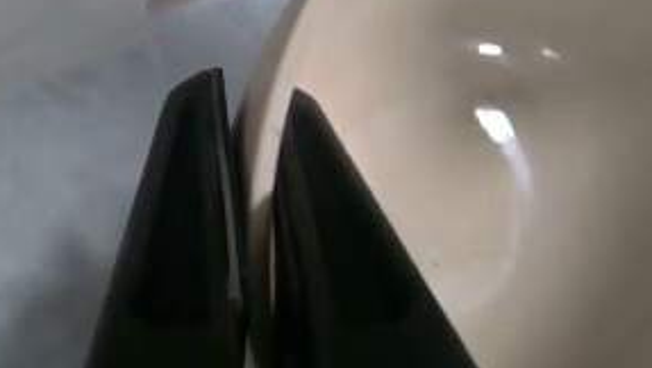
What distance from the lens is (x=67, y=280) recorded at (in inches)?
26.79

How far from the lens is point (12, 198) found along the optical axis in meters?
0.66

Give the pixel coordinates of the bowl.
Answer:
[553,194]

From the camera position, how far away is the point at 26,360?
0.67m

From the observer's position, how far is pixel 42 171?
67.1 cm

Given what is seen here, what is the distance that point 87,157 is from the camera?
68.7cm
